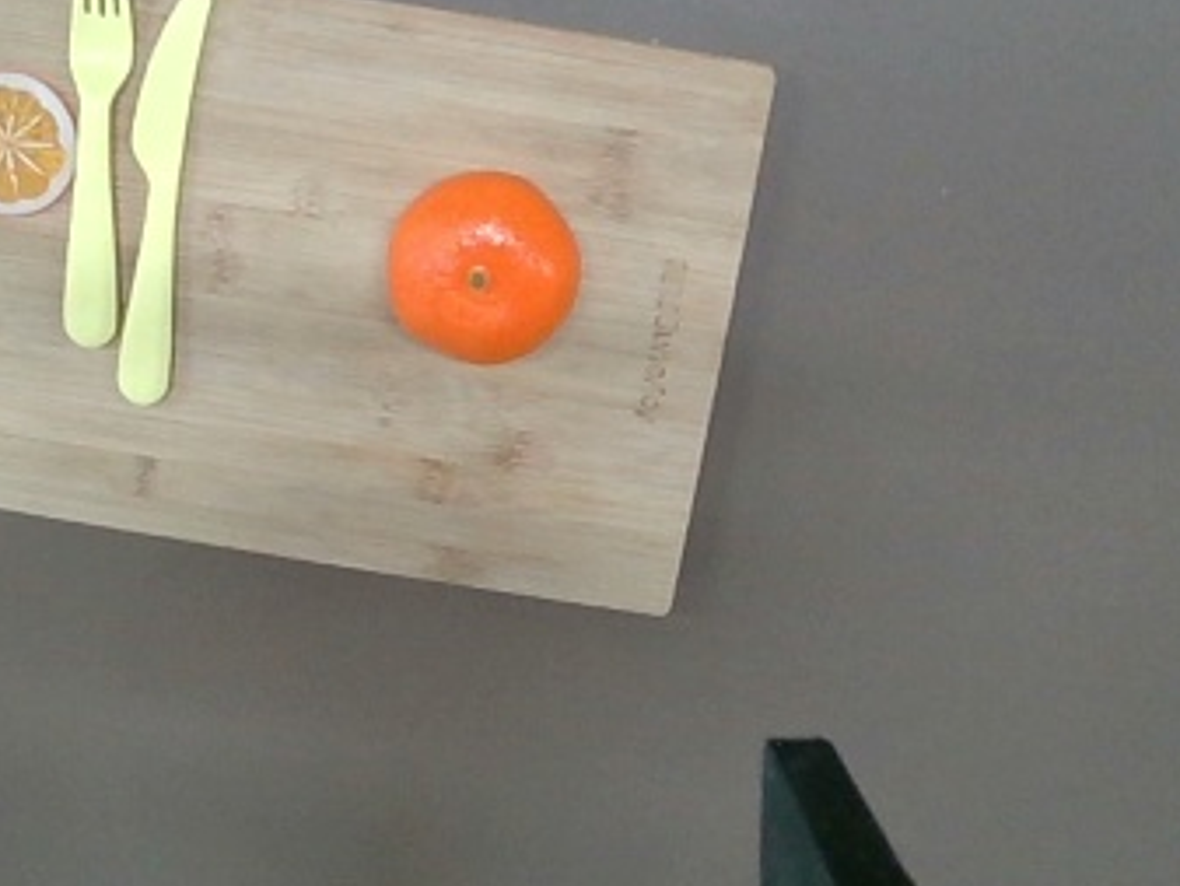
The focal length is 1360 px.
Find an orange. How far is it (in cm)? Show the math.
Location: (484, 260)
Edges: (484, 169), (484, 362)
Size in the image = 362 - 169 = 193 px
Real size ~ 7.3 cm
Depth = focal length * real size / size in the image = 1360 * 7.3 / 193 = 51.4 cm
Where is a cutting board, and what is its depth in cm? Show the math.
Location: (313, 435)
Edges: (295, 554), (386, 5)
Size in the image = sqrt((386 - 295)**2 + (554 - 5)**2) = 556 px
Real size ~ 23.5 cm
Depth = focal length * real size / size in the image = 1360 * 23.5 / 556 = 57.5 cm
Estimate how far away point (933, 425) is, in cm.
57.8
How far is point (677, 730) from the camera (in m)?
0.602
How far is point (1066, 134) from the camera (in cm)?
55.6
